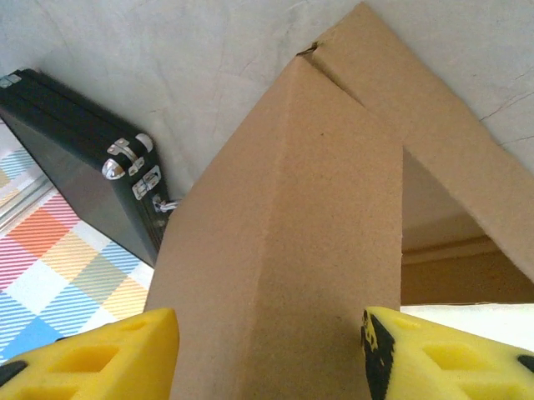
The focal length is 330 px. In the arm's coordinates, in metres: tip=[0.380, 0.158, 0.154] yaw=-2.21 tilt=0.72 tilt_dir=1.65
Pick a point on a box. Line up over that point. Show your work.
Box: at (359, 166)
Where the gripper would land: (270, 321)
Error right in the picture ≈ -0.002 m
Error up in the picture ≈ 0.003 m
Picture right, in the arm's axes = (cos(yaw), sin(yaw)) = (cos(-2.21), sin(-2.21)) = (-0.597, -0.803)
Picture up, in the arm's axes = (-sin(yaw), cos(yaw)) = (0.803, -0.597)
Move = error right × picture right + error up × picture up = -0.002 × (-0.597, -0.803) + 0.003 × (0.803, -0.597) = (0.004, 0.000) m
New position = tip + move = (0.380, 0.158) + (0.004, 0.000) = (0.384, 0.158) m
Length of the move = √(0.004² + 0.000²) = 0.004 m
Lined up before the move (within 0.02 m)? 0.004 < 0.02, so yes
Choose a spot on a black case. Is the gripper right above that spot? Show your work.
Black case: at (101, 162)
Where the gripper would land: (270, 321)
Error right in the picture ≈ -0.253 m
Error up in the picture ≈ -0.138 m (measured parallel to the ground, though from here the point appears above the landing spot)
Picture right, in the arm's axes = (cos(yaw), sin(yaw)) = (cos(-2.21), sin(-2.21)) = (-0.597, -0.803)
Picture up, in the arm's axes = (-sin(yaw), cos(yaw)) = (0.803, -0.597)
Move = error right × picture right + error up × picture up = -0.253 × (-0.597, -0.803) + (-0.138) × (0.803, -0.597) = (0.040, 0.286) m
New position = tip + move = (0.380, 0.158) + (0.040, 0.286) = (0.420, 0.444) m
Length of the move = √(0.040² + 0.286²) = 0.289 m
Lined up (within 0.02 m)? 0.289 ≥ 0.02, so no
